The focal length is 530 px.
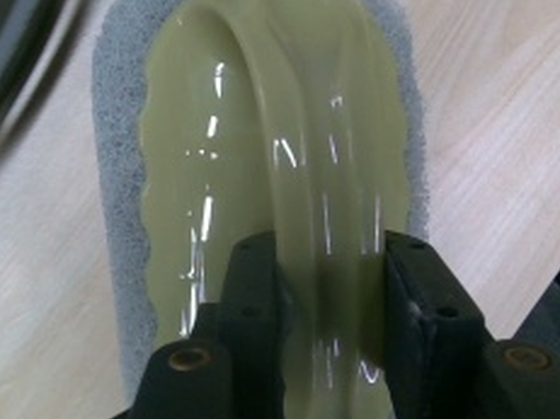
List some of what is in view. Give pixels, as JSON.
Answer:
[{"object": "clear arched handle", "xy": [275, 170]}]

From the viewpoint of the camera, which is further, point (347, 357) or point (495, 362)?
point (347, 357)

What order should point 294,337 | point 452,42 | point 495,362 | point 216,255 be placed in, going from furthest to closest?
point 452,42 → point 216,255 → point 294,337 → point 495,362

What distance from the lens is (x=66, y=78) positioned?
0.155m

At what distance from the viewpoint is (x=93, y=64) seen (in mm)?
141

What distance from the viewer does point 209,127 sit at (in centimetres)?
10.8

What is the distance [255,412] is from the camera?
0.075 metres

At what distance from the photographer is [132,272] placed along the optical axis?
0.142 m

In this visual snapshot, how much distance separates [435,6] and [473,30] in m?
0.016

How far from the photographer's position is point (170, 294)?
0.126 metres

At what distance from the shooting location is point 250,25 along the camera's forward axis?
94 millimetres

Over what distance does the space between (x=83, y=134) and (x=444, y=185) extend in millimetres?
121

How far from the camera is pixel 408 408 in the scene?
3.21 inches

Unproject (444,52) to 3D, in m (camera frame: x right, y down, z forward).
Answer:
(0.055, -0.053, 0.180)

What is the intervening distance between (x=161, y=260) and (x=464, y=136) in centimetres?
11.7

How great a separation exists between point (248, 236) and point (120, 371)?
3.57 inches

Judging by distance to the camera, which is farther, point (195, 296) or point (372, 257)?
point (195, 296)

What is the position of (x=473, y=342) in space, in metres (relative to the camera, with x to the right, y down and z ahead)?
(0.028, 0.019, 0.074)
